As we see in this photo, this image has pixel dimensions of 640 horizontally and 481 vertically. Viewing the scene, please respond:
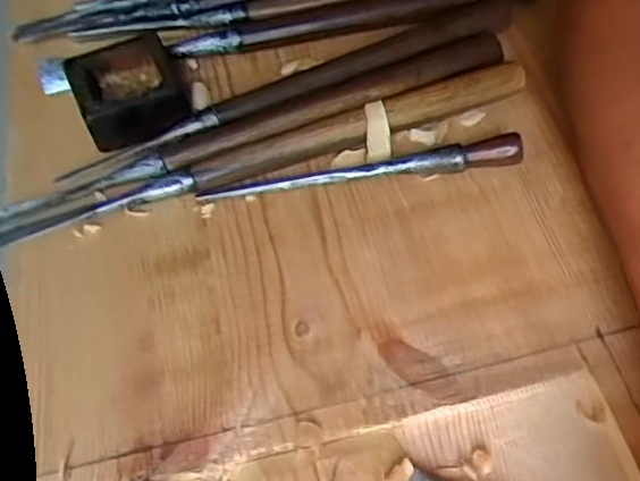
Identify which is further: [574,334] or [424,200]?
[424,200]

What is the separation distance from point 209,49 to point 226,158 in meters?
0.082

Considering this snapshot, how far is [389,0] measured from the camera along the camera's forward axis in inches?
14.16

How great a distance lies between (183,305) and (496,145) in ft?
0.501

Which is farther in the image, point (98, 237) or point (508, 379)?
point (98, 237)

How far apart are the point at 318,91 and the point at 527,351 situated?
0.506 feet

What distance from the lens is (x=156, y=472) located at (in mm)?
246

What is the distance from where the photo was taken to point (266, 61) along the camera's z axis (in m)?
0.359

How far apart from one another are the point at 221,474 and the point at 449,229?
137mm

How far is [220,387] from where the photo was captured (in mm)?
263

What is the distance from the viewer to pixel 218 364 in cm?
26.8

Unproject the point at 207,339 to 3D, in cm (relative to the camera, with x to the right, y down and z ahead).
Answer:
(-4.6, 4.0, 27.3)

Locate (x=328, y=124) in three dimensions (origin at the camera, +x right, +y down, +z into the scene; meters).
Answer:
(0.004, -0.054, 0.312)

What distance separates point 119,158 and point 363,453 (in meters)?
0.177

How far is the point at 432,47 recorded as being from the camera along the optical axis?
0.334 m

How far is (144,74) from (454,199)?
0.529 feet

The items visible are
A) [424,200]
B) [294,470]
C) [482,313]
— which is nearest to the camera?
[294,470]

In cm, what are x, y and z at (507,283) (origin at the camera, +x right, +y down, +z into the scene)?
(7.7, 1.8, 27.9)

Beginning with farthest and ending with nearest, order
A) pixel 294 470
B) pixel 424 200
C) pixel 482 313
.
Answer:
1. pixel 424 200
2. pixel 482 313
3. pixel 294 470

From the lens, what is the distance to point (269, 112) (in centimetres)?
32.1

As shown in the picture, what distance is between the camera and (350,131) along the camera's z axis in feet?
1.016

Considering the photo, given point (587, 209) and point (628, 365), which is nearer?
point (628, 365)

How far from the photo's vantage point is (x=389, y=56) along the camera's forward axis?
334mm
